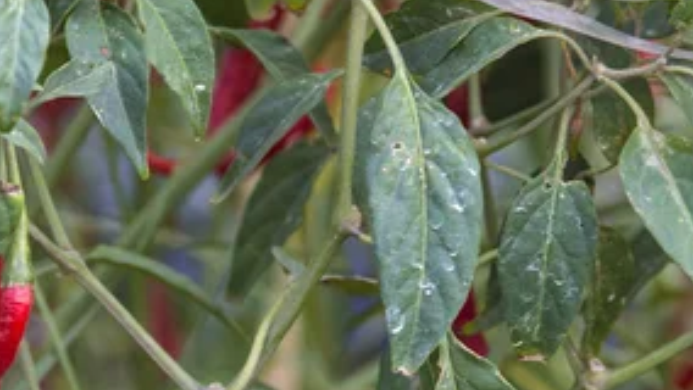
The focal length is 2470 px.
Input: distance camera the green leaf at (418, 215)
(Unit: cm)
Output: about 67.7cm
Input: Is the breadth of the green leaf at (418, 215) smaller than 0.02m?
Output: nope
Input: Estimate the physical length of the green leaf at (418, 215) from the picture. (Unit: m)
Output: about 0.077m
